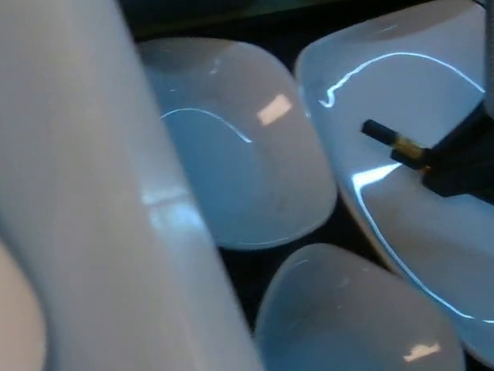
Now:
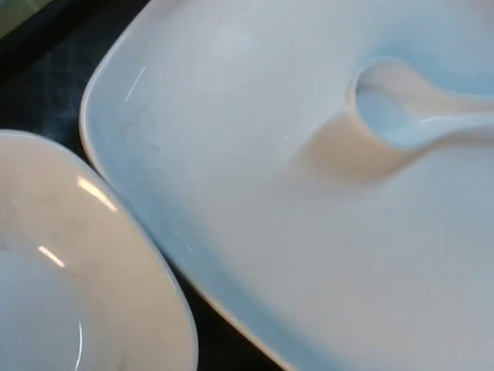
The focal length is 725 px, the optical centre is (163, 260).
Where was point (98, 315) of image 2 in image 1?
[302, 170]
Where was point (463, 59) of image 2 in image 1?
out of view
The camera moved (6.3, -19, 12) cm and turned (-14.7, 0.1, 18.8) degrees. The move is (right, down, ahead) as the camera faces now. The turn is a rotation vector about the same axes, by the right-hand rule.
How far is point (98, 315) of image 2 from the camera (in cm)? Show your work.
In image 1: (302, 170)
Lens distortion: small
With the camera's turn undone = (302, 170) rotated by (14.7, -0.1, -18.8) degrees = (240, -71)
Shift in y = -71 - 315 = -386 px
Pixels from centre = -71 - 260 = -331 px
Depth = (focal length * move down - pixels from centre * move ahead) / shift = (725 * (-19) - (-331) * 12) / (-386) = (-13775 - (-3972)) / (-386) = -9803 / (-386) = 25.4 cm
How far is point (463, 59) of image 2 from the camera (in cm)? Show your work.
In image 1: out of view, so can't triangulate
Depth by eye: about 35.3 cm
